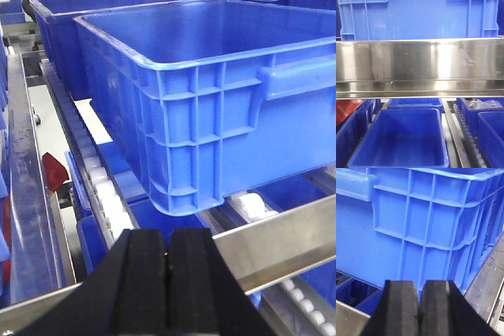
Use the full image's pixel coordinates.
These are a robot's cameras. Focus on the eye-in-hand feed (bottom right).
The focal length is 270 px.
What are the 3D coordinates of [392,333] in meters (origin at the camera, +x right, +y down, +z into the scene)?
(-0.008, 0.024, 0.082)

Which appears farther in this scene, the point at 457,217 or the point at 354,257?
the point at 354,257

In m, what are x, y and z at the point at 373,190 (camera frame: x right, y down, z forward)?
(-0.049, -0.065, 0.276)

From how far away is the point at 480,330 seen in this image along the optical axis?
80mm

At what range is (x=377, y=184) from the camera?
0.279 m

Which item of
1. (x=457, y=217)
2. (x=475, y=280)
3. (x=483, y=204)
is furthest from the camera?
(x=475, y=280)

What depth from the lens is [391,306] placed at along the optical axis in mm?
95

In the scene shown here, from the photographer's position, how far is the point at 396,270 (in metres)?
0.315

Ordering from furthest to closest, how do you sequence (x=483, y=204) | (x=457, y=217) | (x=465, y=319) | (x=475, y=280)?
(x=475, y=280) → (x=483, y=204) → (x=457, y=217) → (x=465, y=319)

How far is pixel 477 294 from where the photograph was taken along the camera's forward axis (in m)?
0.354

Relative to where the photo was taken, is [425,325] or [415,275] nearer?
[425,325]

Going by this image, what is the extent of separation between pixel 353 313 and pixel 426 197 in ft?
0.458

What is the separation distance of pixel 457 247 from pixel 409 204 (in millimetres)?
68

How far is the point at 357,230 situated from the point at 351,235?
1.2cm

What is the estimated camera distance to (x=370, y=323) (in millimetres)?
87

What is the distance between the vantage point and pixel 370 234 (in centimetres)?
31.3

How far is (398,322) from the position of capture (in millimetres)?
88

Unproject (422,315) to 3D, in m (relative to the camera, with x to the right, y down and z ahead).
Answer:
(0.001, 0.021, 0.093)

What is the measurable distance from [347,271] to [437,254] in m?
0.134

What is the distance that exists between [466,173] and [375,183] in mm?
429

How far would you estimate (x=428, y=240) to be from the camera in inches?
11.13

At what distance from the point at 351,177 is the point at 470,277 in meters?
0.212

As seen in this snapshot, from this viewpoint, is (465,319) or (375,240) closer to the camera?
(465,319)
